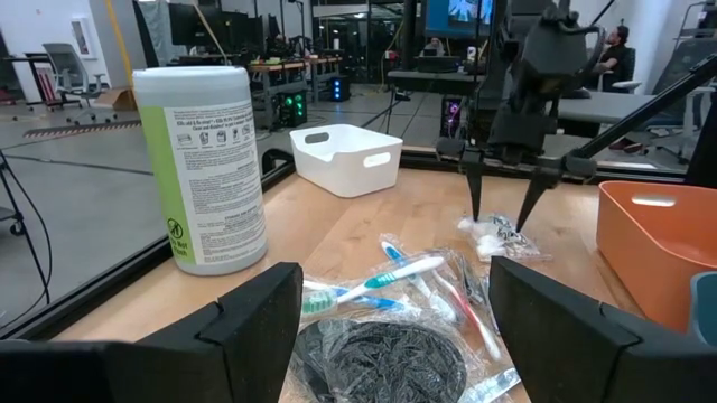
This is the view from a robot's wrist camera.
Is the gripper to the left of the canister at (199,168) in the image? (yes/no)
no
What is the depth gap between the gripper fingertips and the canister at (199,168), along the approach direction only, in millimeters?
About 243 mm, forward only.
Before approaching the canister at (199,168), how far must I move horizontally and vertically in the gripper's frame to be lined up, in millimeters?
The gripper should go 167 mm left and 30 mm down.
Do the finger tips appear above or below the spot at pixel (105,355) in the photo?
In the photo, the finger tips are above the spot at pixel (105,355).
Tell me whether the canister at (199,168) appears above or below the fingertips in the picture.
The canister at (199,168) appears above the fingertips in the picture.
